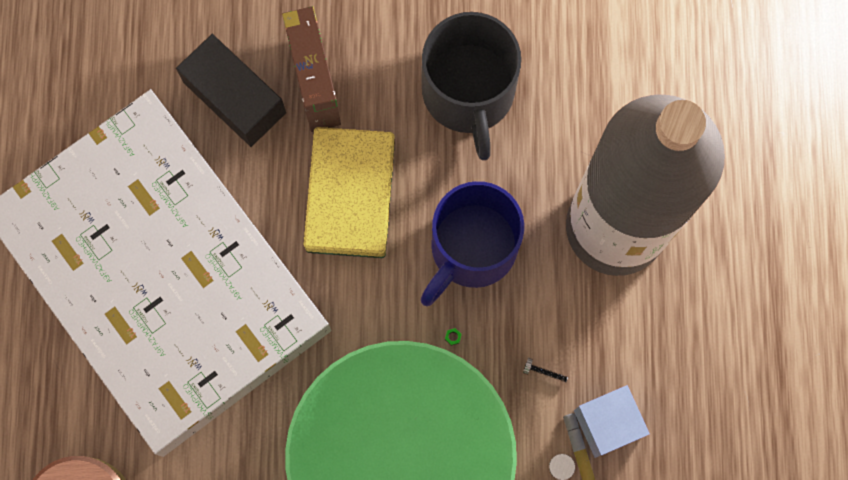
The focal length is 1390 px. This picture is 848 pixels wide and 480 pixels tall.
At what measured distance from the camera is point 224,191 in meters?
1.17

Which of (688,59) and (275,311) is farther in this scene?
(688,59)

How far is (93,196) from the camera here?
1.17 meters

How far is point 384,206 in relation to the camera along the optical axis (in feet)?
3.89

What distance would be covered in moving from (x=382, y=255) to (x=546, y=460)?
0.22 metres

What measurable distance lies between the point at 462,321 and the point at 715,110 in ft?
0.96

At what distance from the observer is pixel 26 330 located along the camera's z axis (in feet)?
3.90

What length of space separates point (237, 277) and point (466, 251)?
19.7 centimetres

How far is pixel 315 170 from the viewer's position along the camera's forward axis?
3.911ft

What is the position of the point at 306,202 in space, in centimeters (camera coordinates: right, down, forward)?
(-10.2, -3.3, 121.1)

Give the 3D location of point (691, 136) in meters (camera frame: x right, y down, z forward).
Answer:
(0.173, -0.067, 0.901)

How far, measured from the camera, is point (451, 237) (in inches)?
47.29

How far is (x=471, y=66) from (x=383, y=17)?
9.1 centimetres

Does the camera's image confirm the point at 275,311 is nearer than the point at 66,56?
Yes

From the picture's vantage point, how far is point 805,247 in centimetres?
120.4

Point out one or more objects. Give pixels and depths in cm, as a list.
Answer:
- block (611, 421): 113.0 cm
- bottle (644, 183): 95.2 cm

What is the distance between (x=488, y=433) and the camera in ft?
3.75

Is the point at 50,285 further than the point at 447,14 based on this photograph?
No
